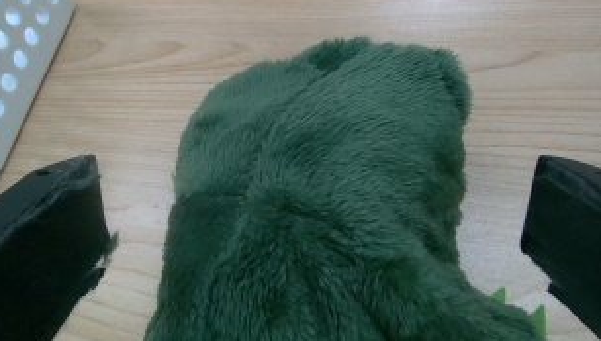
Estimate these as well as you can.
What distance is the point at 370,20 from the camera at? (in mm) About 224 millimeters
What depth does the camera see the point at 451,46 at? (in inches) About 8.3 inches
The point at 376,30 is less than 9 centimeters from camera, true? No
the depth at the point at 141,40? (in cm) About 23.9 centimeters
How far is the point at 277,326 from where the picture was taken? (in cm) About 10.0 centimeters
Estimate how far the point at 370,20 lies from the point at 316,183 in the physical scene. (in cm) About 14.4 centimeters
